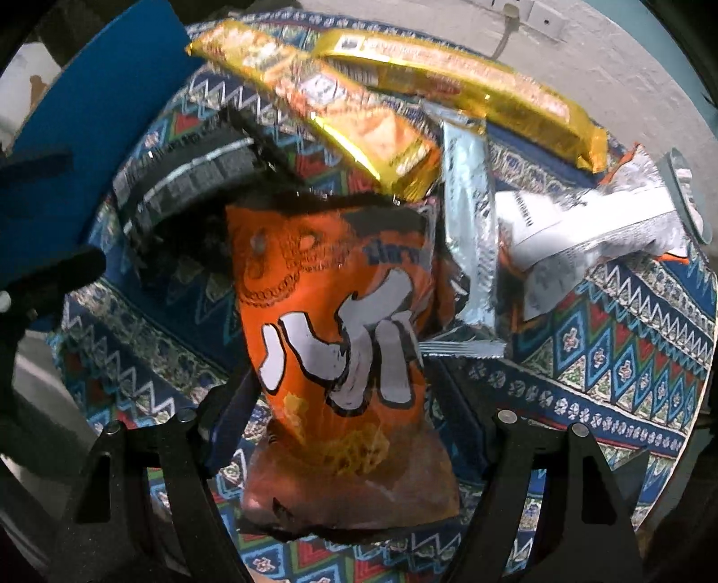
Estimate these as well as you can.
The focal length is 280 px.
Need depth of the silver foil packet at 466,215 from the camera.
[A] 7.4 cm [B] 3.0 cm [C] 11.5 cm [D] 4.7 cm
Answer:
C
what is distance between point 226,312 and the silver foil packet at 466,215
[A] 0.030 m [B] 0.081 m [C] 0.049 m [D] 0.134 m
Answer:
D
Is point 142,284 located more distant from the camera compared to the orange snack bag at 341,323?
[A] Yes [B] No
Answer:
A
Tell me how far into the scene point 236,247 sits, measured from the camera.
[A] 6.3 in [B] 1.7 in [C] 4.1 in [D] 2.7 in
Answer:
C
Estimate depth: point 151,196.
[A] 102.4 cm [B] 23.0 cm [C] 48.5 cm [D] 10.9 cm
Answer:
D
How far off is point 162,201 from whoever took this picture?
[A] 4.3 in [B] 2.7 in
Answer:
A
